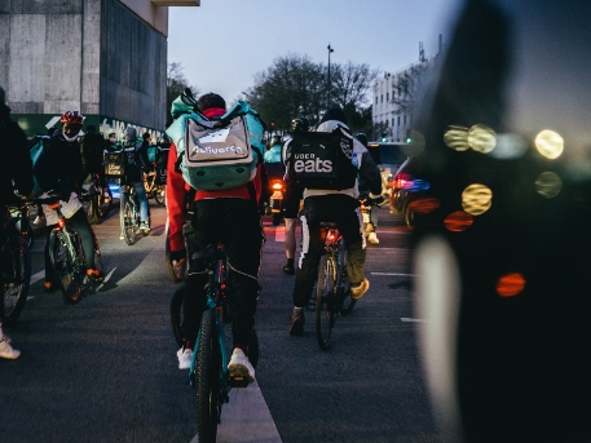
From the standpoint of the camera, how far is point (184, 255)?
459 centimetres

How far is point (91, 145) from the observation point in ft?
46.5

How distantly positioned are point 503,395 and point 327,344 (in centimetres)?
222

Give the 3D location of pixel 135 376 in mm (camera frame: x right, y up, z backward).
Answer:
(-1035, -1001, -5532)

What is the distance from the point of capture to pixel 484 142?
3671 millimetres

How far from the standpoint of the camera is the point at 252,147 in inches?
172

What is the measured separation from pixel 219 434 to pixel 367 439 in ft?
2.46

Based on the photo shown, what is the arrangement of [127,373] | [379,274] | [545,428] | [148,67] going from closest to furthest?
[545,428], [127,373], [379,274], [148,67]

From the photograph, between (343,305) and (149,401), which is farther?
(343,305)

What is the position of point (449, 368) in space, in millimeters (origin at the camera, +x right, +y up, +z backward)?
(1006, -963, -5601)

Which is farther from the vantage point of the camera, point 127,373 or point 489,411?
point 127,373

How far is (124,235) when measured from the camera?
43.7 feet

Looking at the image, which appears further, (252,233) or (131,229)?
(131,229)

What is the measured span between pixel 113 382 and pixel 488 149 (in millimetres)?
2927

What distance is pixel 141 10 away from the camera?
46538 millimetres

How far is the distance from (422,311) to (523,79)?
5065 mm

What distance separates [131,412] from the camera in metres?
4.71

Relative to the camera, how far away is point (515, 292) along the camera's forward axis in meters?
3.64

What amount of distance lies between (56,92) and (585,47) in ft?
124

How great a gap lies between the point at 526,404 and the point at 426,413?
56 cm

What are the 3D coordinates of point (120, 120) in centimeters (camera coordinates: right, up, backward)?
(-851, 492, -4182)

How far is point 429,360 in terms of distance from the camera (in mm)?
6163

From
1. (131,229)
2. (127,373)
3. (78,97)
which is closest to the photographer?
(127,373)
